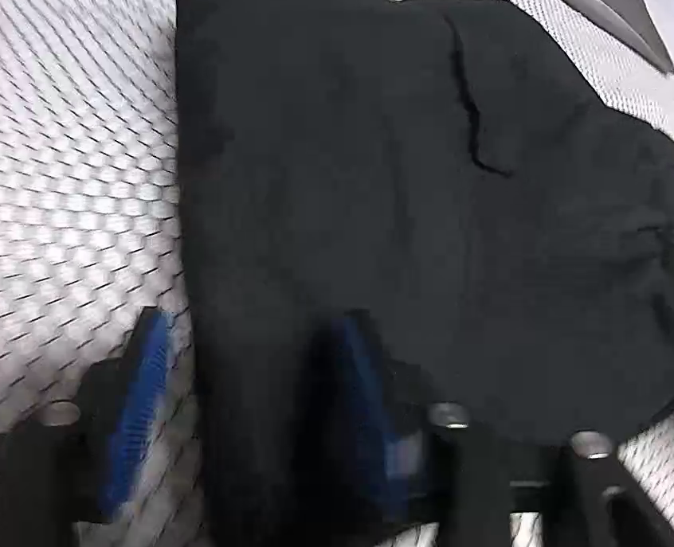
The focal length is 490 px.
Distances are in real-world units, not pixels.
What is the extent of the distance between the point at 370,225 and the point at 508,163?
10.4 centimetres

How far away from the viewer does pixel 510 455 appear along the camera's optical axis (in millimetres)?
75

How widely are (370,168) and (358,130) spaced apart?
0.02m

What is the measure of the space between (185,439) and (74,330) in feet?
0.18

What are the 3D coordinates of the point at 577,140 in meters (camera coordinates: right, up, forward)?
(0.157, 0.079, 0.281)

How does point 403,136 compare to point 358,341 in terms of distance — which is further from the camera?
point 403,136

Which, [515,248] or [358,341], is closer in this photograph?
[358,341]

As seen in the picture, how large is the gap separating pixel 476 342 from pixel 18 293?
187 mm

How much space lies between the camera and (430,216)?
214 millimetres

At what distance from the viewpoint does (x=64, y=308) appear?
161 millimetres

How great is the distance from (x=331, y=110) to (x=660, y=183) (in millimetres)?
247

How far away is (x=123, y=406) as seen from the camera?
0.254ft

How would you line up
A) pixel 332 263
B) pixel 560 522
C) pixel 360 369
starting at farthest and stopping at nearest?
1. pixel 332 263
2. pixel 360 369
3. pixel 560 522

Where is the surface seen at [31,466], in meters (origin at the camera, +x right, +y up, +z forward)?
(-0.045, -0.031, 0.061)

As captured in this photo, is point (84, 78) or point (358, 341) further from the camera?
point (84, 78)

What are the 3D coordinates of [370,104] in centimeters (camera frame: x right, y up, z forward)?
(1.7, 7.9, 22.3)

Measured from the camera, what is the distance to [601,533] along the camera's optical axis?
56 millimetres

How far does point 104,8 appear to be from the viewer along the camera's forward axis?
25.8cm

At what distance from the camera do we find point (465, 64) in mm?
262

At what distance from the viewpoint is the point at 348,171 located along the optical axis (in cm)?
20.1

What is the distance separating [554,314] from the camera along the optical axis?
23.4cm

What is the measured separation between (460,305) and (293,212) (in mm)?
84

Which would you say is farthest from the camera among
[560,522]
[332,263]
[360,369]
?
[332,263]
